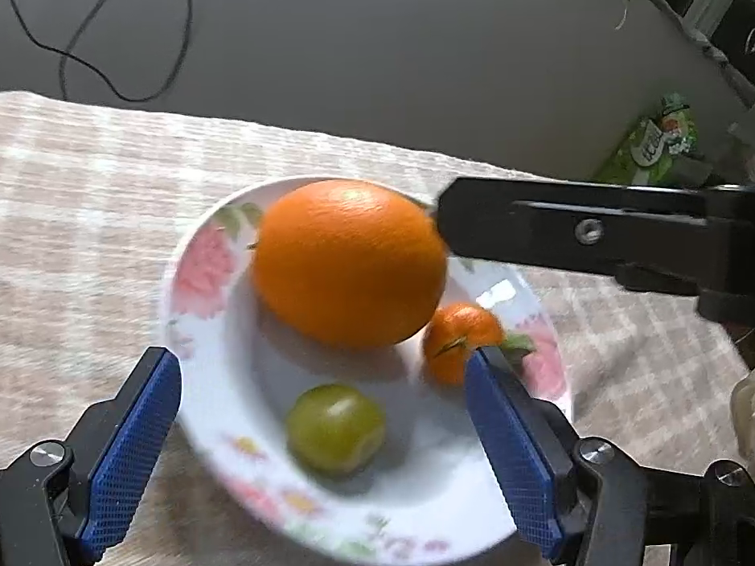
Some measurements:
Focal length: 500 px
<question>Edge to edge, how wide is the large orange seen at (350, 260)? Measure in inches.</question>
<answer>2.9 inches.</answer>
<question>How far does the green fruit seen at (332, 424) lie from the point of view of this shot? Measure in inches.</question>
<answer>6.1 inches.</answer>
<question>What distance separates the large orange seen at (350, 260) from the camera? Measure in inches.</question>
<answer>6.7 inches.</answer>
